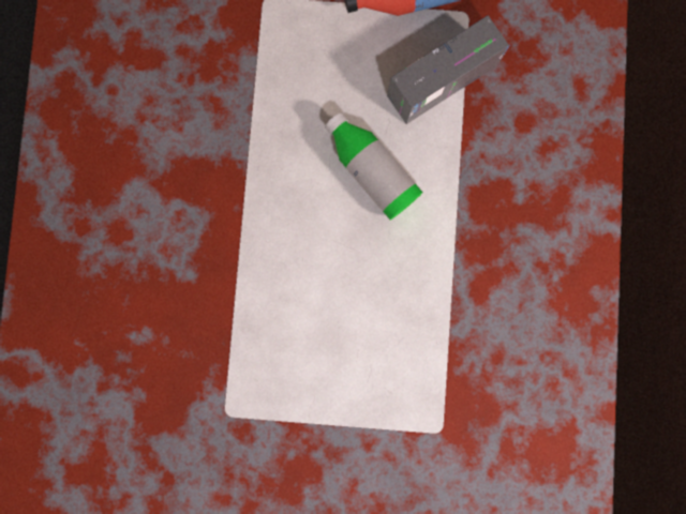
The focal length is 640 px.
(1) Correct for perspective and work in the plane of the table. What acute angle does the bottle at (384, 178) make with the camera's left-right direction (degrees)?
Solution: 50
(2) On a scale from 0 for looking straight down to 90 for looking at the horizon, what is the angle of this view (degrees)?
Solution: 5
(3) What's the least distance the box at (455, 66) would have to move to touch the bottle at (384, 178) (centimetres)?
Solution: 5.0
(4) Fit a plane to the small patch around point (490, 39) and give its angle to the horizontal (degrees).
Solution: 0
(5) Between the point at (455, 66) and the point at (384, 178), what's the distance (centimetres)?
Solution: 16.9
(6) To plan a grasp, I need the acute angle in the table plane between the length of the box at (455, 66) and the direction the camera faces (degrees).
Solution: 56
